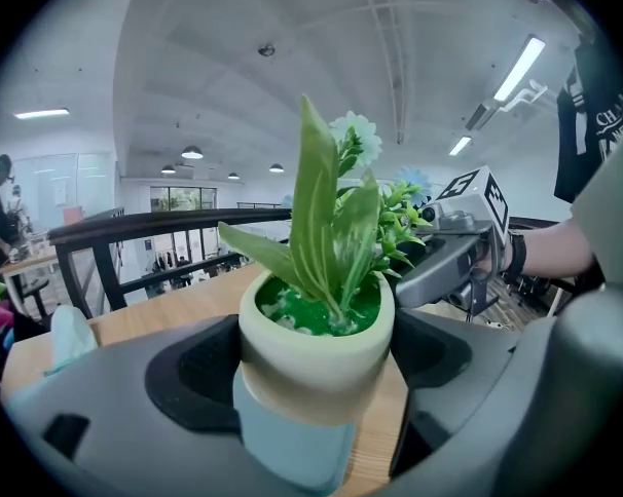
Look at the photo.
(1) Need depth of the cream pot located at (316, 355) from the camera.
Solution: 60 millimeters
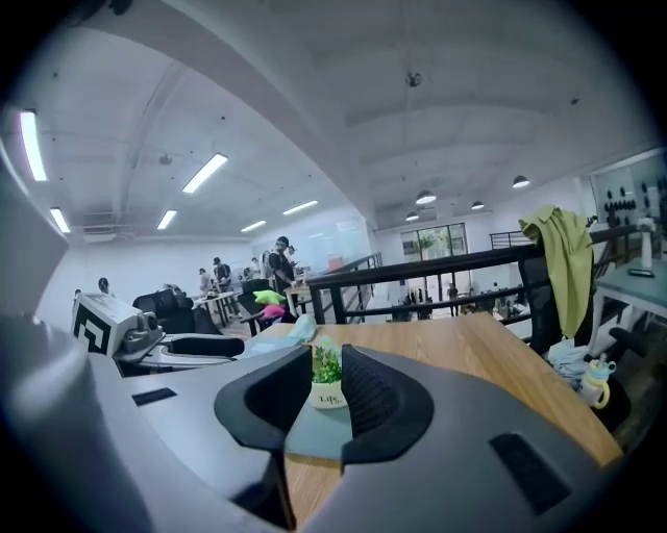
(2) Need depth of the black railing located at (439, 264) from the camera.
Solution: 680 millimeters
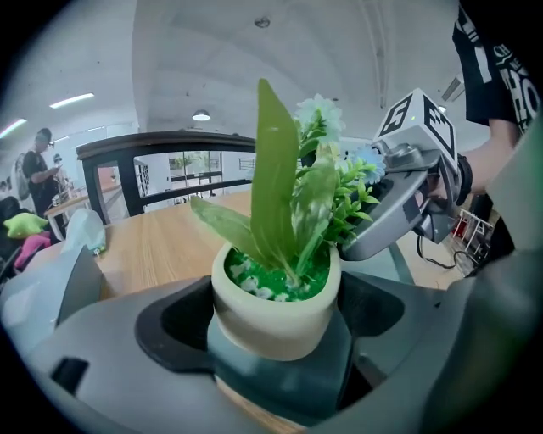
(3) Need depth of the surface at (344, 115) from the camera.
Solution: 4059 millimeters
